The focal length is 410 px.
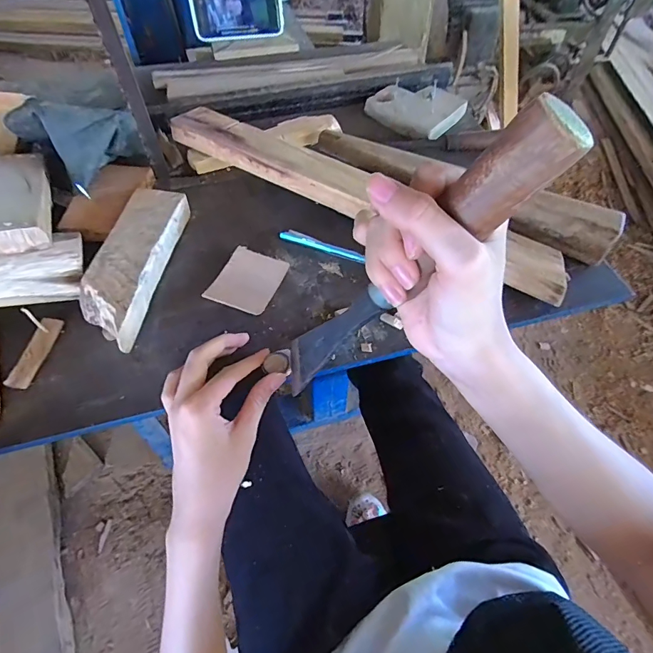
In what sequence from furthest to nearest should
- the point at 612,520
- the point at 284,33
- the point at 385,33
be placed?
the point at 385,33
the point at 284,33
the point at 612,520

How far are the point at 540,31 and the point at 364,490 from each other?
184.8cm

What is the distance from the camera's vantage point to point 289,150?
47.8 cm

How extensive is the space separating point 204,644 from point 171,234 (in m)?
0.359

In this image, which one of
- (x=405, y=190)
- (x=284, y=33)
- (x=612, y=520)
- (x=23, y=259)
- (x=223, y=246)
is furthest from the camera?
(x=284, y=33)

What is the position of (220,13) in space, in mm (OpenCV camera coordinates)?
(-182, -537, 703)

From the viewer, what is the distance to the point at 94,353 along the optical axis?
0.371 m

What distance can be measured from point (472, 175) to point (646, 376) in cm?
146.1

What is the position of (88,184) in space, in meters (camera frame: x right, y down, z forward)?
(-0.265, -0.158, 0.456)

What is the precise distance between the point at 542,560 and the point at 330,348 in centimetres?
39.2

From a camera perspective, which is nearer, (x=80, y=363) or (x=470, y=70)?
(x=80, y=363)

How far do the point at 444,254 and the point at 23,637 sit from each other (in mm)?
1101

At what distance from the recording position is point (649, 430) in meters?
1.166

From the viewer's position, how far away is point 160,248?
0.410m

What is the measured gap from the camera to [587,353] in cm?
131.5

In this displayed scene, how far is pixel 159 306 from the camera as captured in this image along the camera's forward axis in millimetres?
400

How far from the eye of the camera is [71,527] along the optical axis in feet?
3.110

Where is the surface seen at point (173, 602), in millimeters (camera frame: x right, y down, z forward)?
(-108, 195, 289)

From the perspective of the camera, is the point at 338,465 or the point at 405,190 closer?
the point at 405,190

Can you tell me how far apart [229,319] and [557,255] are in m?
0.337

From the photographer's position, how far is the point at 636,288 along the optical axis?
1.498 m

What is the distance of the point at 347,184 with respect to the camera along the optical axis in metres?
0.450

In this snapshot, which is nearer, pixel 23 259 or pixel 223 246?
pixel 23 259
